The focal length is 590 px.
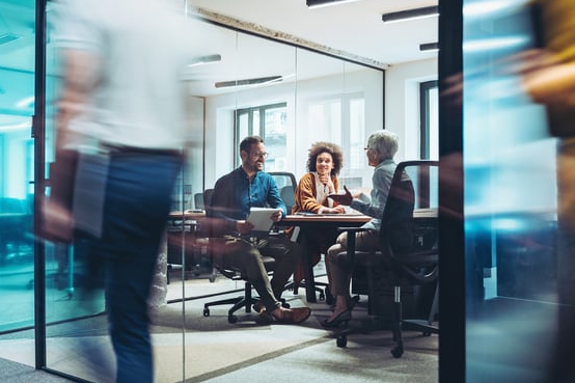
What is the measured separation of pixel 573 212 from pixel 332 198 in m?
2.01

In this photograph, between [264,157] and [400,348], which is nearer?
[400,348]

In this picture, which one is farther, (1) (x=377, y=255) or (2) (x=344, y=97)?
(2) (x=344, y=97)

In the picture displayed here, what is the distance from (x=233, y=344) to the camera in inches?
137

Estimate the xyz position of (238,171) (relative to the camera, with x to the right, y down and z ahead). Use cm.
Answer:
(-30, -12, 365)

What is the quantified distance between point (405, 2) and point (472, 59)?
176 inches

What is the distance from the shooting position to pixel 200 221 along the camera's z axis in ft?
10.9

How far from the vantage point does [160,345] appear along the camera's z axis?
2.54 m

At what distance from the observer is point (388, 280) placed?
380 centimetres

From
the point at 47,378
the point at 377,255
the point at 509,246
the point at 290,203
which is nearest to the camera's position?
the point at 509,246

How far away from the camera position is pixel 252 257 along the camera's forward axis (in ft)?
13.3

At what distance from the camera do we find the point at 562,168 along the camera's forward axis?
156 cm

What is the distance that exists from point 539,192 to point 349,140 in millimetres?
3542

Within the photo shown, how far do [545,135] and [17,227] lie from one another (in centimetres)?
348

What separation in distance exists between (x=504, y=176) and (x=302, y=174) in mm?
2838

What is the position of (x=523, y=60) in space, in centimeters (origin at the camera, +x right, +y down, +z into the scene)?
(67, -37, 170)

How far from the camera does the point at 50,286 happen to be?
316cm

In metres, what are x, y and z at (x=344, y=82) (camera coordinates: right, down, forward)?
(0.60, -1.15, 6.29)

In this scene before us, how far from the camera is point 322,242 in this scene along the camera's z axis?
15.9ft

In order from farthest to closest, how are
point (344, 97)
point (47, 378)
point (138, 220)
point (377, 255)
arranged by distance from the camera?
point (344, 97) > point (377, 255) > point (47, 378) > point (138, 220)

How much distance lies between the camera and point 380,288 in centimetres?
387

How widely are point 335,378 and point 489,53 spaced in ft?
5.68

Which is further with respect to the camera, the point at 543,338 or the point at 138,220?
the point at 543,338
